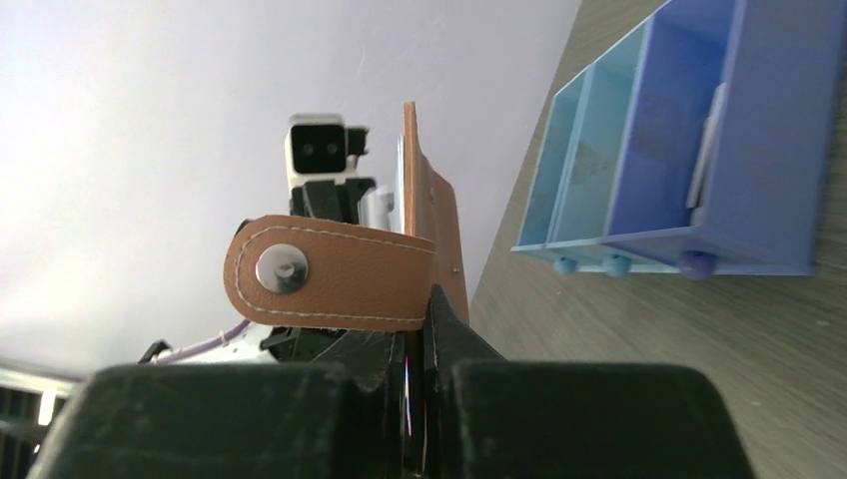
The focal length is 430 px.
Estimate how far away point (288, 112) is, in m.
0.710
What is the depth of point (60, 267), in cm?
75.0
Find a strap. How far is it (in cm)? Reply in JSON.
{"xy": [366, 279], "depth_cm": 9.0}
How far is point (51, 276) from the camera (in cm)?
75.4
